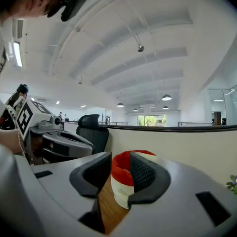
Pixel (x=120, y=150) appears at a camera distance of 0.69 m.
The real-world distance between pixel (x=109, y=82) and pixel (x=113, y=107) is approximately 2.21 m.
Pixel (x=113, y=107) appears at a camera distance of 5.97 m.
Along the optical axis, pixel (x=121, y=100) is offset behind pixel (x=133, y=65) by 3.34 m.
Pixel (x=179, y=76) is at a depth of 2.88 m.
